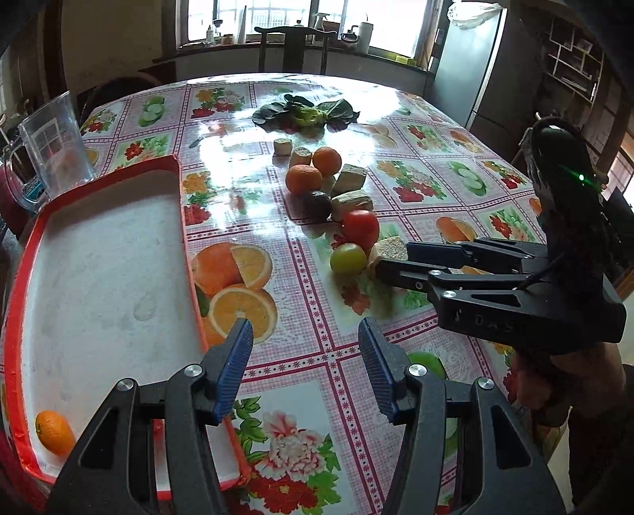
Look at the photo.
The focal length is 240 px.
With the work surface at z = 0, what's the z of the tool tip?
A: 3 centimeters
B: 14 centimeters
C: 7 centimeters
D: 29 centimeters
A
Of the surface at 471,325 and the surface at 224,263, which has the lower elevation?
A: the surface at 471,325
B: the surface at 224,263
B
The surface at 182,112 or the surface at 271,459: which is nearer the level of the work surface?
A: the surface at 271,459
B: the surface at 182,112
A
